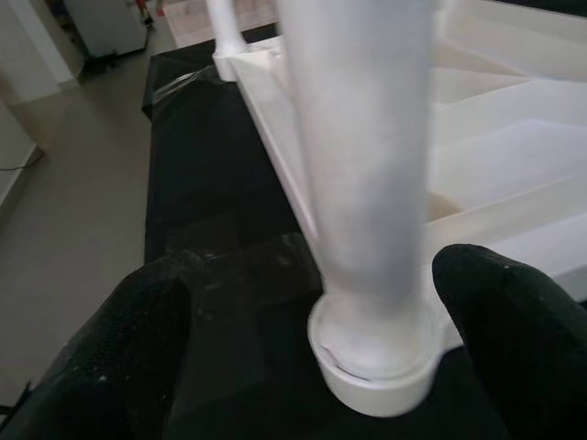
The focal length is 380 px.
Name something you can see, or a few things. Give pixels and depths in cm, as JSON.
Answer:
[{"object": "white table leg", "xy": [366, 184], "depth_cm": 9.6}]

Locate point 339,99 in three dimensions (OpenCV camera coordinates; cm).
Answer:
(1.0, -2.8, 8.7)

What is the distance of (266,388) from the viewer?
18.3 centimetres

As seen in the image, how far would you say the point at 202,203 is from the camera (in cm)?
31.3

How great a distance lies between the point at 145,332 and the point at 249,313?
0.505ft

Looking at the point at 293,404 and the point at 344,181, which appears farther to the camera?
the point at 293,404

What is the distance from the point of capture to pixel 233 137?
397mm

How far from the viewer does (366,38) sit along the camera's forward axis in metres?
0.078

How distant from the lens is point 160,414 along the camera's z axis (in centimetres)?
7.0

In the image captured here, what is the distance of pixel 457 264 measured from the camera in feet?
0.307

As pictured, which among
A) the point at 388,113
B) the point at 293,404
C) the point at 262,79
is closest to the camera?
the point at 388,113

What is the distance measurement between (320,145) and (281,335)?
0.135 metres

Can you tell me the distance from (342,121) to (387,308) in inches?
2.60

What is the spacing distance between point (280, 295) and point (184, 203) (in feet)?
0.460

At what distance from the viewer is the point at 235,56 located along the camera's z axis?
19.85 inches

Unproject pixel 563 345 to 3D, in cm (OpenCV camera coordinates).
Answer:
(4.4, 2.1, 6.2)

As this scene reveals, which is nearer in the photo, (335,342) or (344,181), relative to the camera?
(344,181)

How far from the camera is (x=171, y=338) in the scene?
76 millimetres
